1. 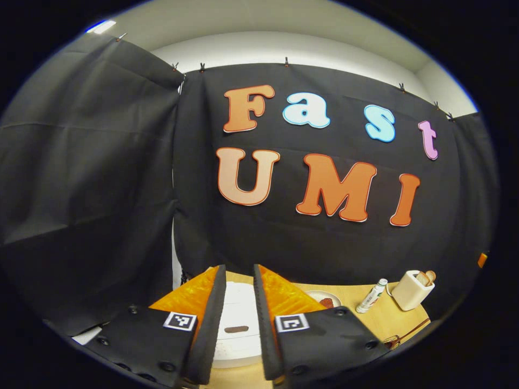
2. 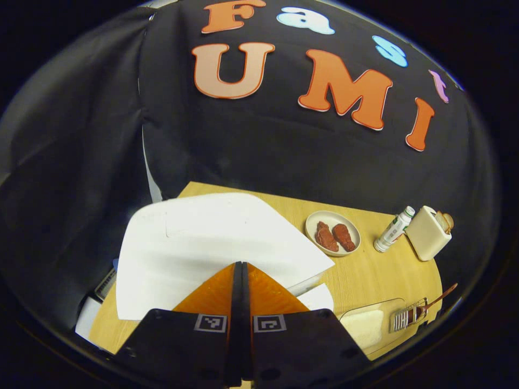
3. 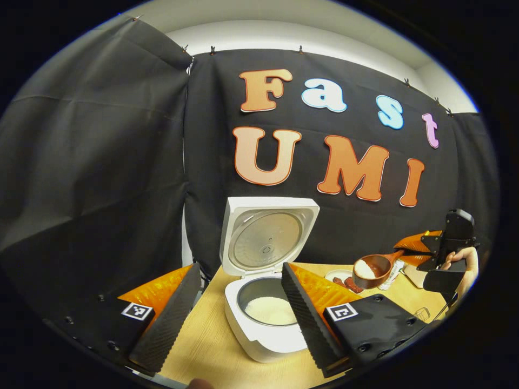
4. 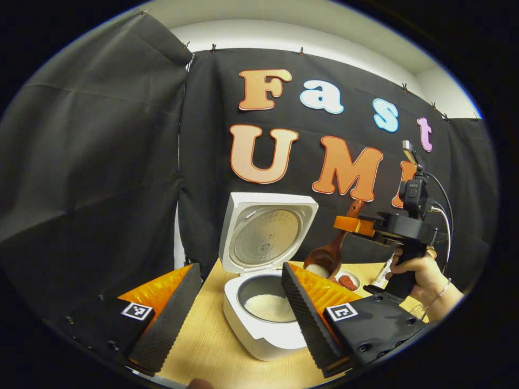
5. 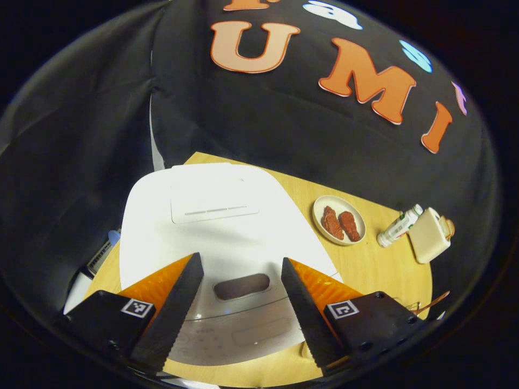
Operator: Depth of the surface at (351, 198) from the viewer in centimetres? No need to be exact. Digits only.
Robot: 64
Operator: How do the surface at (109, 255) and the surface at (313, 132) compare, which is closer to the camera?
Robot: surface at (109, 255)
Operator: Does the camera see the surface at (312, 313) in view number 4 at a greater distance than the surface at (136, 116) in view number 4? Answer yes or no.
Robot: no
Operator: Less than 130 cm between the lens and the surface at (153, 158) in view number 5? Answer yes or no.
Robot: yes
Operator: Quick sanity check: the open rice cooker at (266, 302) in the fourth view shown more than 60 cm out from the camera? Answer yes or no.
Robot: no
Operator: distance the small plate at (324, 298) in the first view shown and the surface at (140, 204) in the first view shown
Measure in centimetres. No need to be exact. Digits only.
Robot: 98
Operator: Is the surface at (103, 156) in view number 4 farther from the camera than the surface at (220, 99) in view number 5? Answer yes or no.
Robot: no
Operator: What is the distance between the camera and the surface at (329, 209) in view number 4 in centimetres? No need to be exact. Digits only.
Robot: 81
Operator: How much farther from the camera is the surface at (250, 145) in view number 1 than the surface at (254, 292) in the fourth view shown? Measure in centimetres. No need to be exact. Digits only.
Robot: 36
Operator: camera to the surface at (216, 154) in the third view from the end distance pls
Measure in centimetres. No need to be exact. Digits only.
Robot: 83
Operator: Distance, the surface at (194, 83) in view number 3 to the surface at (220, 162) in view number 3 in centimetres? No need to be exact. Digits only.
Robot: 55
